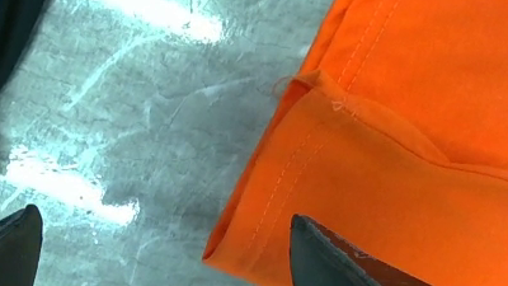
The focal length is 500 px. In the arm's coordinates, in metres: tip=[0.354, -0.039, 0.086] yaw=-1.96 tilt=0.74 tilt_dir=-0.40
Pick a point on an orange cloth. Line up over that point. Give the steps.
Orange cloth: at (429, 132)
Where the gripper would land: (170, 180)
Error right in the picture ≈ 0.112 m
Error up in the picture ≈ 0.023 m
Picture right, in the arm's axes = (cos(yaw), sin(yaw)) = (cos(-1.96), sin(-1.96)) = (-0.379, -0.925)
Picture up, in the arm's axes = (-sin(yaw), cos(yaw)) = (0.925, -0.379)
Move = error right * picture right + error up * picture up = 0.112 * (-0.379, -0.925) + 0.023 * (0.925, -0.379) = (-0.021, -0.112) m
Goal = tip + move = (0.354, -0.039) + (-0.021, -0.112) = (0.333, -0.151) m
Length of the move = sqrt((-0.021)^2 + (-0.112)^2) = 0.114 m
Lined up before the move (within 0.02 m)? 0.114 >= 0.02, so no
